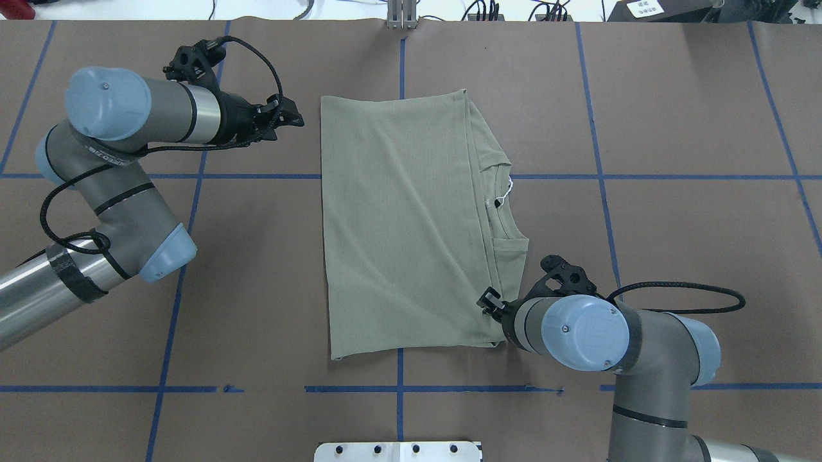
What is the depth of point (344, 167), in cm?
89.0
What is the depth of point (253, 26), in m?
1.021
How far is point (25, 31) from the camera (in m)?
1.022
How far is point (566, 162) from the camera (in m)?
0.916
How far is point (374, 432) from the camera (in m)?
0.733
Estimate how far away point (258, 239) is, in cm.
85.3
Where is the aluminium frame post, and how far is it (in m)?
(401, 14), 0.990 m
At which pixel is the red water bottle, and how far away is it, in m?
(11, 9), 1.121 m
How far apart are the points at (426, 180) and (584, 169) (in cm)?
32.1
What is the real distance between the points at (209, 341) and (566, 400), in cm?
62.1
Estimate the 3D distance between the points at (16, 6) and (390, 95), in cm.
99.1
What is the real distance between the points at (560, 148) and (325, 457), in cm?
72.2
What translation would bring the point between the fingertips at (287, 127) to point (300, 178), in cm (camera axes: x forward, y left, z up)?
12.6, 1.0, -7.2
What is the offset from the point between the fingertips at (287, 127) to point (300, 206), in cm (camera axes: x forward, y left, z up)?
10.5, 0.3, -13.1
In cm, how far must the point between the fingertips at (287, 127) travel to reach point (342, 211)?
18.4
